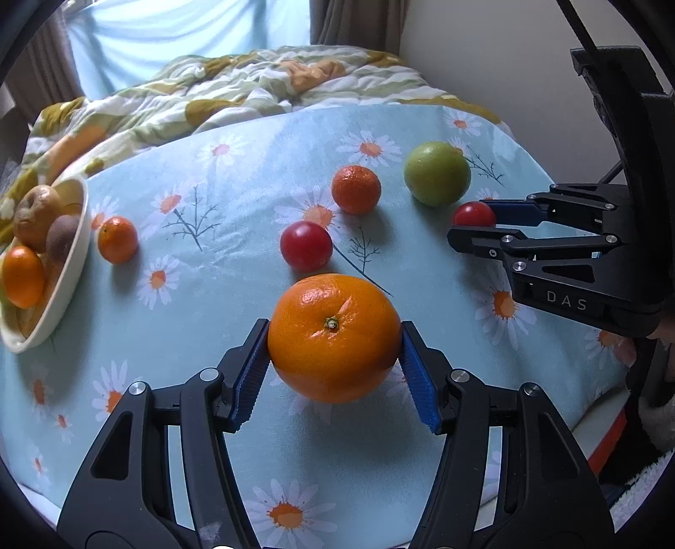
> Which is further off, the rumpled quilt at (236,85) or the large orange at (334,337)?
The rumpled quilt
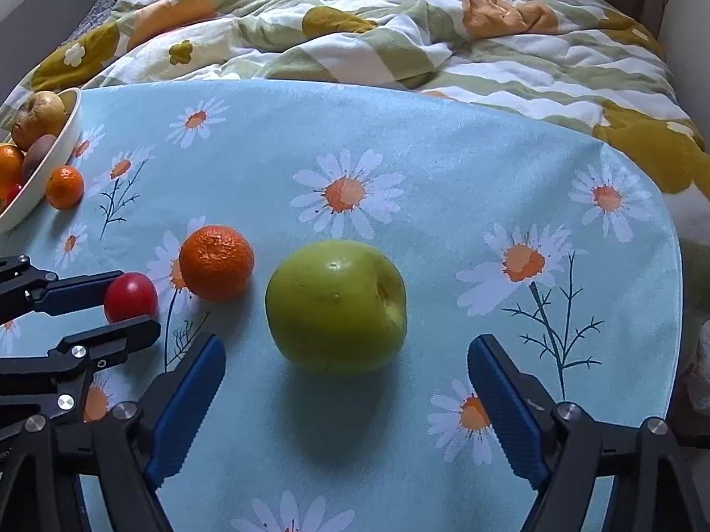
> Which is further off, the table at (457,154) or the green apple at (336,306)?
The table
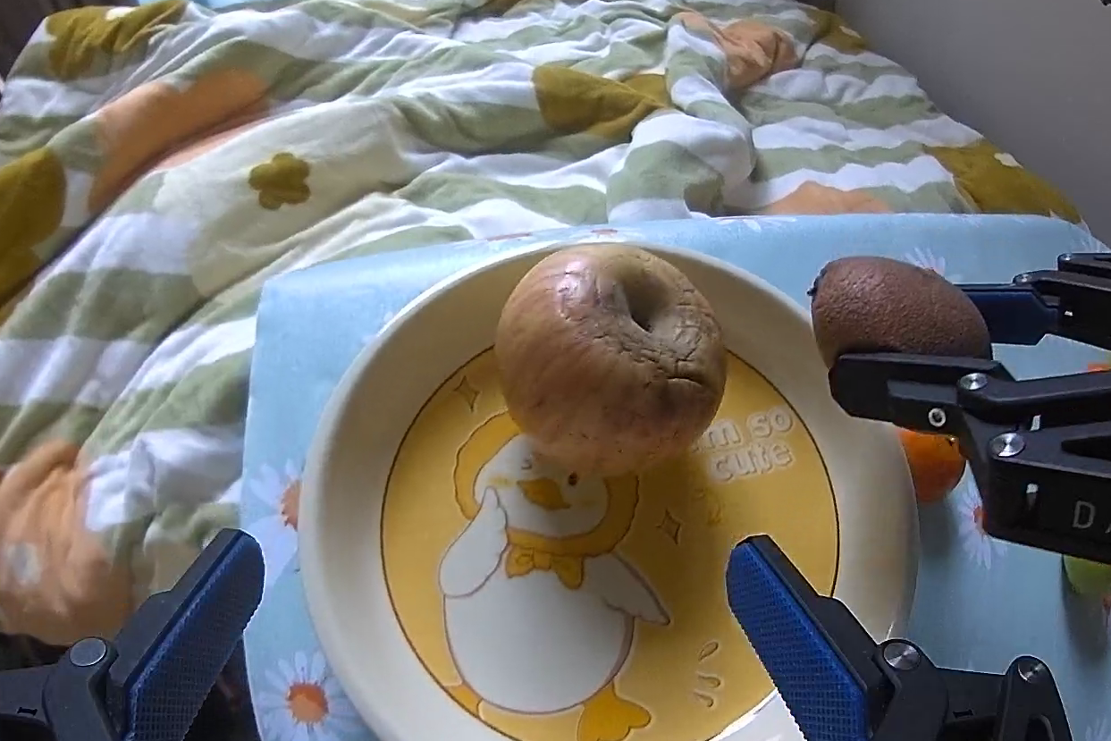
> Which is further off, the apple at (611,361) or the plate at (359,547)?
The plate
